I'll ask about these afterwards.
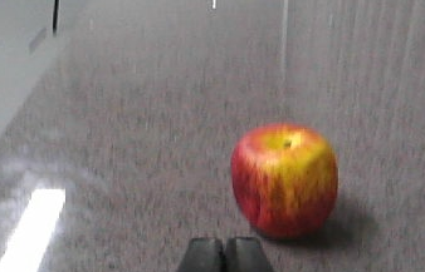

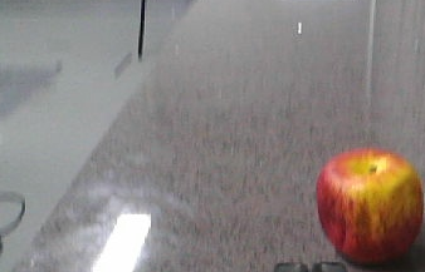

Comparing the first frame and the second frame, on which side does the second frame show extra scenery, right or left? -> left
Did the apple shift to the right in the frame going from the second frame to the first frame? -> no
